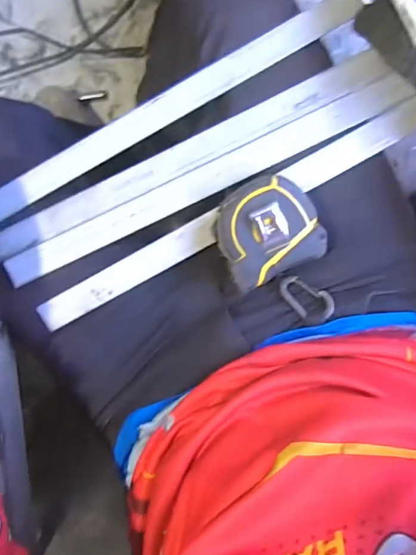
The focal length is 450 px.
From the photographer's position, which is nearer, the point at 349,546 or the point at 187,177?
the point at 349,546

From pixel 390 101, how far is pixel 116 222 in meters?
0.249

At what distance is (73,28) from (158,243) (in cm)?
70.6

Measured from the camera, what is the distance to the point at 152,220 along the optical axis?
38.4cm

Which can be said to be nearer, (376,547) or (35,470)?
(376,547)

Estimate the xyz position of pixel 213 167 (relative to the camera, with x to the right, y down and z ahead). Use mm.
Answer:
(4, -92, 377)

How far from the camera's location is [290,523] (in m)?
0.252

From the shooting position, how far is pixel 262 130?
0.374 metres

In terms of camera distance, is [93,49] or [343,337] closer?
[343,337]

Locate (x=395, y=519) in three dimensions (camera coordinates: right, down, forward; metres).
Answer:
(0.099, 0.128, 0.237)

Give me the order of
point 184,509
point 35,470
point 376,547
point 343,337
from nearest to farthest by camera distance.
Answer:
point 376,547
point 184,509
point 343,337
point 35,470

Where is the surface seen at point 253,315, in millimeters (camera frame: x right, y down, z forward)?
(37, 31, 365)

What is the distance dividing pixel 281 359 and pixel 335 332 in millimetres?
57

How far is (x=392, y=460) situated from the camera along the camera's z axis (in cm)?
25.4

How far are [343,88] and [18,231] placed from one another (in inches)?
11.75

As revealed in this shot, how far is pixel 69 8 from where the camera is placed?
879 millimetres

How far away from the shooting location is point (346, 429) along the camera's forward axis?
0.269 metres

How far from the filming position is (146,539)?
12.64 inches

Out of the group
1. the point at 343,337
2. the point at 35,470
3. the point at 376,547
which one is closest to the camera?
the point at 376,547

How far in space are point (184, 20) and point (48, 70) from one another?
1.939 ft

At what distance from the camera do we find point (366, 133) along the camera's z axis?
1.257 feet

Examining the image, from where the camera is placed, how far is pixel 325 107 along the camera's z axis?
37.5 centimetres

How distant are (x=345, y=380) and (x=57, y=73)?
2.772ft
